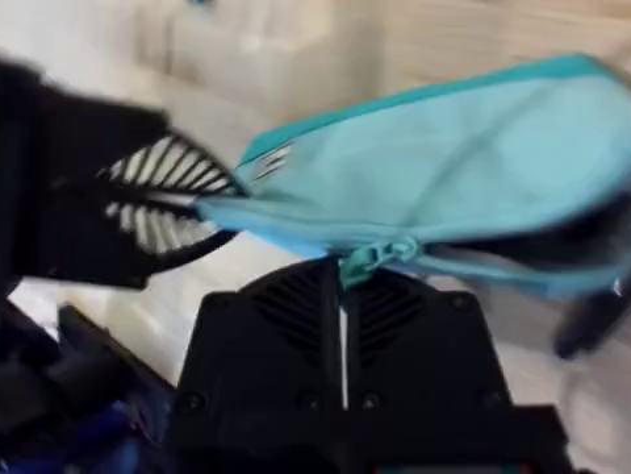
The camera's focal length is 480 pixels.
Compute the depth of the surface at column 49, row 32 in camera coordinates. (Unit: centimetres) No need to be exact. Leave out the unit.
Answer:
45
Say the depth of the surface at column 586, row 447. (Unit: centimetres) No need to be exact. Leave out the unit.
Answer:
25
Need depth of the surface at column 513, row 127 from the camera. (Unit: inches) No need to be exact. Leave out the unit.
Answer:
7
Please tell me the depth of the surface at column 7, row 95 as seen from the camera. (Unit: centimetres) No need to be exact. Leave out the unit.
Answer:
19
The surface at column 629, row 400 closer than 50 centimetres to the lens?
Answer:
yes
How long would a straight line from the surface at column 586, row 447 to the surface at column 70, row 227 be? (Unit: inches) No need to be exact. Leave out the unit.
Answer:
11
